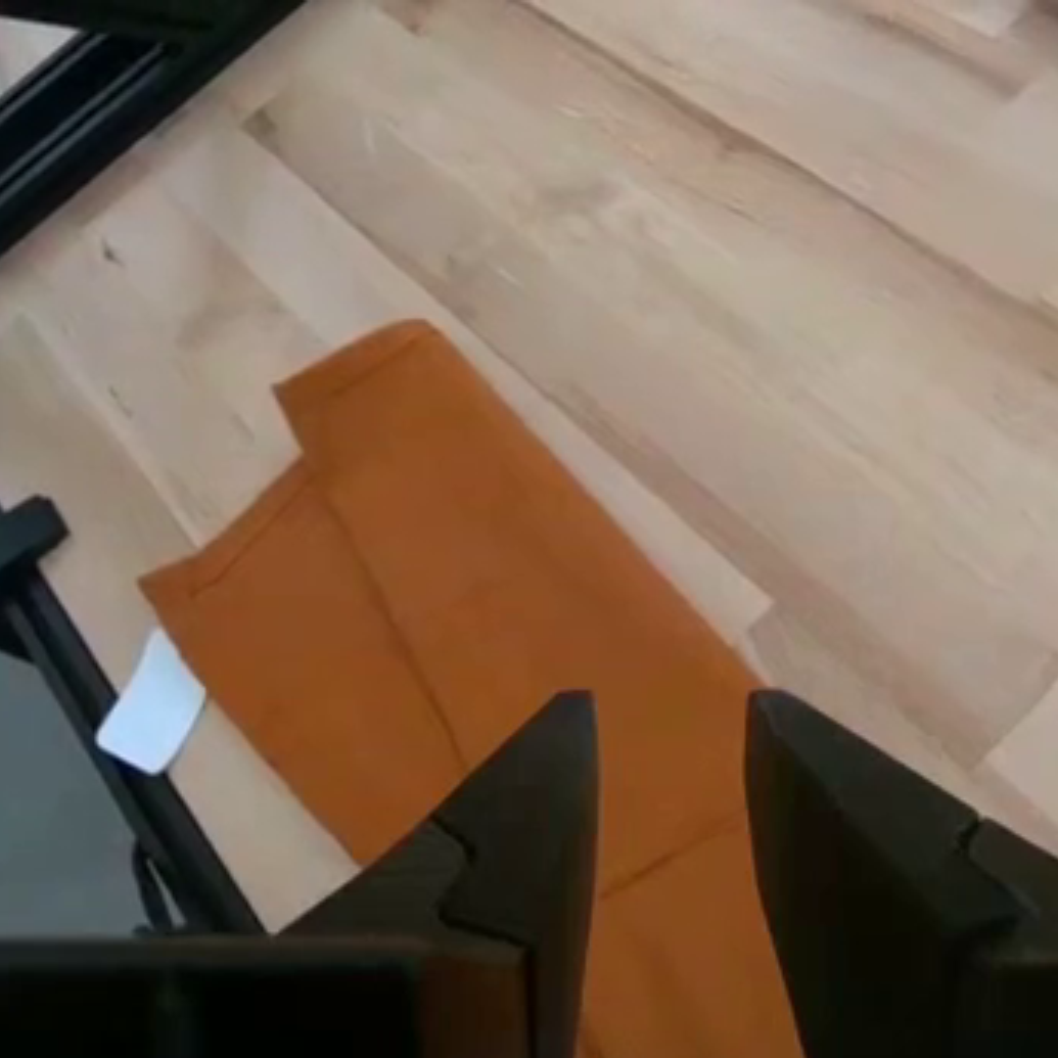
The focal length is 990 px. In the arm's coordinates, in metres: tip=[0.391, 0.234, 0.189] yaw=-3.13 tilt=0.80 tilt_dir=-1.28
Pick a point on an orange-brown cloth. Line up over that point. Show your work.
Orange-brown cloth: at (446, 584)
Where the gripper would land: (816, 885)
Gap right in the picture ≈ -0.121 m
Gap up in the picture ≈ 0.104 m
Picture right, in the arm's axes = (cos(yaw), sin(yaw)) = (cos(-3.13), sin(-3.13)) = (-1.000, -0.012)
Picture up, in the arm's axes = (-sin(yaw), cos(yaw)) = (0.012, -1.000)
Move = gap right * picture right + gap up * picture up = -0.121 * (-1.000, -0.012) + 0.104 * (0.012, -1.000) = (0.122, -0.103) m
Goal = tip + move = (0.391, 0.234) + (0.122, -0.103) = (0.513, 0.131) m
Length of the move = sqrt(0.122^2 + (-0.103)^2) = 0.160 m
Lined up before the move (within 0.02 m)? 0.160 >= 0.02, so no
